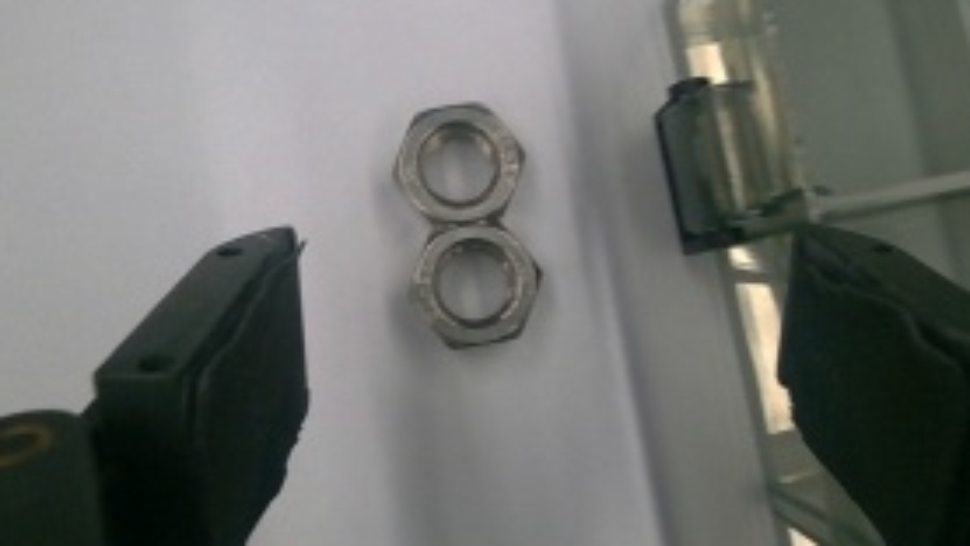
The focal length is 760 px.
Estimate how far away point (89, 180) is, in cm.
14.2
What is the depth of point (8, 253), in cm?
14.0
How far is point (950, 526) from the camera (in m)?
0.06
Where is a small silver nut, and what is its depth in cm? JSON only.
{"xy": [463, 330], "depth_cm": 13.1}
